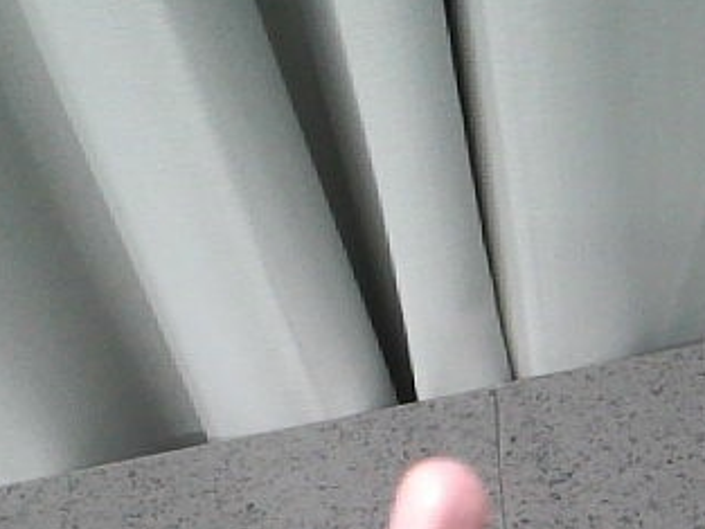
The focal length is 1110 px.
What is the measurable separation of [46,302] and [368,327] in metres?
0.135

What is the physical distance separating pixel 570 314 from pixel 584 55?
0.107 metres

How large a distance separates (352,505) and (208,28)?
0.593 ft

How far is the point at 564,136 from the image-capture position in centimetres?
40.0

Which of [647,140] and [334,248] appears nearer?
[647,140]

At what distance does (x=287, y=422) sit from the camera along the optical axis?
0.481m

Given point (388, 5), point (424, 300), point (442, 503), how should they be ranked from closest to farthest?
point (442, 503)
point (388, 5)
point (424, 300)

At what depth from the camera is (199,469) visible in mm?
467

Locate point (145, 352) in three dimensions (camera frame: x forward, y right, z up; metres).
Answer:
(0.502, -0.092, -0.039)

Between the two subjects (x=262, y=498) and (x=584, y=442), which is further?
(x=262, y=498)

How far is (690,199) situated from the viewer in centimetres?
43.5

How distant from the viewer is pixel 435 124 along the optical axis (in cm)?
39.6

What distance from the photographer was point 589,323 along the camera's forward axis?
17.50 inches

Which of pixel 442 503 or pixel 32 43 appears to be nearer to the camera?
pixel 442 503

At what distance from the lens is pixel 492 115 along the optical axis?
39.7 centimetres

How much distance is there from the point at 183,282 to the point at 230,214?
49mm

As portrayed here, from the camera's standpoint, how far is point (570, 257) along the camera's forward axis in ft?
1.402

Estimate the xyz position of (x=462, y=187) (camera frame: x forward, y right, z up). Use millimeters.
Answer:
(414, 41, 29)

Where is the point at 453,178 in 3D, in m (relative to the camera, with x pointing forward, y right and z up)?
(0.410, 0.037, 0.032)

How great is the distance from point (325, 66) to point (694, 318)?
18.7 cm

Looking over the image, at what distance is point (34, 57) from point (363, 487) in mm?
206

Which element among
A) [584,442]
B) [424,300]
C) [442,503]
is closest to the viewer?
[442,503]

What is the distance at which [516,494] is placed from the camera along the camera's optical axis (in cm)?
39.9
